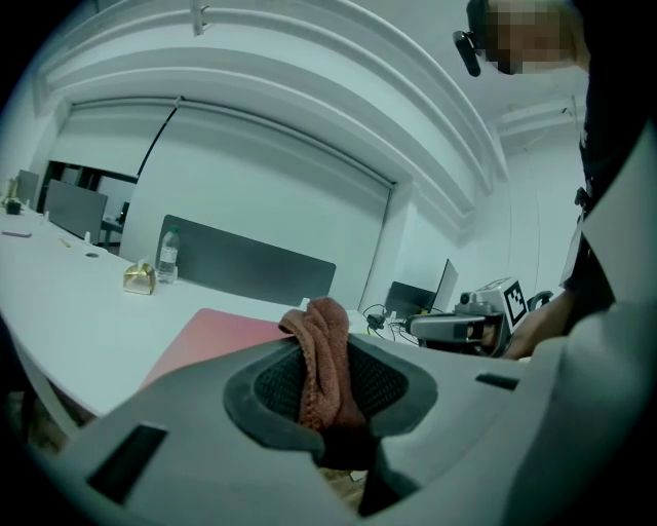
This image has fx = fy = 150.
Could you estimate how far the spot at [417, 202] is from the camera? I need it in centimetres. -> 105.3
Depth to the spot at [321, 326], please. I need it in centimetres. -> 10.1
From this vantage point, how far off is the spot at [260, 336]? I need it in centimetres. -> 39.4
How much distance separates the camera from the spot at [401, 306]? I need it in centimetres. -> 100.2
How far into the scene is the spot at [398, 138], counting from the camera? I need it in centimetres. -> 88.6
